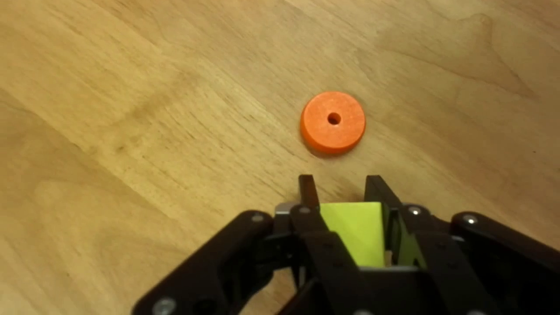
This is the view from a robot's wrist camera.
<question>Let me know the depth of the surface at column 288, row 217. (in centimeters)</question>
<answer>13.0 cm</answer>
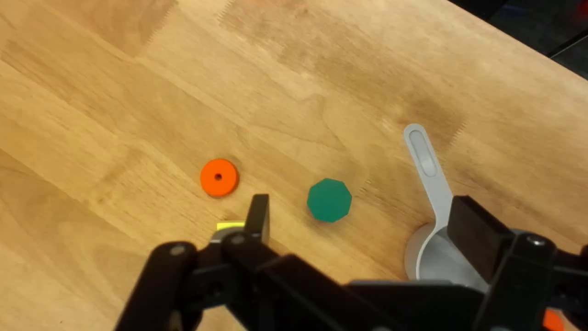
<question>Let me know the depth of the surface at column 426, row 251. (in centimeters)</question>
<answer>32.4 cm</answer>
